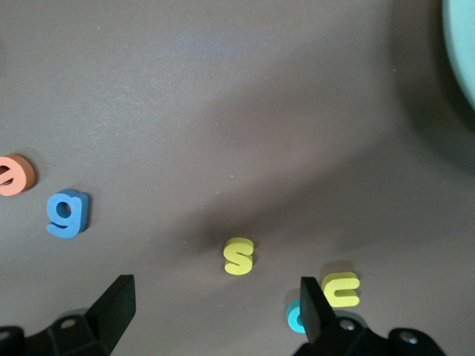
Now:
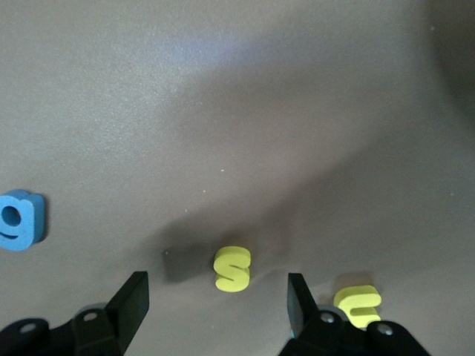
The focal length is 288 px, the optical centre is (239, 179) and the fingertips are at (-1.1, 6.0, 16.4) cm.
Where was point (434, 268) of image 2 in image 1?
[403, 258]
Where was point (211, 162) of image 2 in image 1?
[223, 169]
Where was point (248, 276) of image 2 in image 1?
[251, 262]
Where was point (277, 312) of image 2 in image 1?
[275, 294]
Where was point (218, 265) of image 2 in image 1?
[227, 252]
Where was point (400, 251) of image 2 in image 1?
[375, 243]
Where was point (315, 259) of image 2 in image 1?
[307, 249]
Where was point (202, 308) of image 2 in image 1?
[213, 289]
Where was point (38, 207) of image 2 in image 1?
[84, 203]
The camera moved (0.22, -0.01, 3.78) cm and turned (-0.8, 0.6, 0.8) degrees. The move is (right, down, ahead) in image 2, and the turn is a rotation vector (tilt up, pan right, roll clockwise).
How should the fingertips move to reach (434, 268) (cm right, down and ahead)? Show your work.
Same point in image 1: (403, 258)
Lens distortion: small
With the camera's turn undone = (403, 258) rotated by (0.8, -0.6, -0.8) degrees = (399, 251)
Disparity in x = 399 - 434 = -35 px
Pixels from centre = 399 - 239 = 160 px
Depth = (focal length × move right - pixels from centre × move ahead) / disparity = (288 × 0.22 - 160 × 3.78) / (-35) = (63.36 - 604.8) / (-35) = -541.44 / (-35) = 15.5 cm
Right of the camera ≈ 10.6 cm
Down from the camera ≈ 4.9 cm
Offset = (right, down, depth) - fingertips = (10.6, 4.9, 15.5) - (-1.1, 6.0, 16.4) = (11.7, -1.1, -0.9) cm
Would closing now pinch that exact spot? no
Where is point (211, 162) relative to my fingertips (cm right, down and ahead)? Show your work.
Same point in image 1: (223, 169)
Lens distortion: small
With the camera's turn undone = (223, 169) rotated by (0.8, -0.6, -0.8) degrees = (220, 165)
Disparity in x = 220 - 211 = 9 px, too small to triangulate
Estimated depth ≈ 14.6 cm
Right of the camera = (x - centre x) × depth / focal length = (211 - 239) × 14.6 / 288 = -1.4 cm
Down from the camera = (y - centre y) × depth / focal length = (162 - 179) × 14.6 / 288 = -0.9 cm
Offset = (right, down, depth) - fingertips = (-1.4, -0.9, 14.6) - (-1.1, 6.0, 16.4) = (-0.3, -6.9, -1.8) cm
Would closing now pinch that exact spot? no
